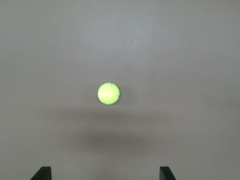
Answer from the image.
The gap between the jaw tips and the ball at <109, 93> is about 40.3 cm.
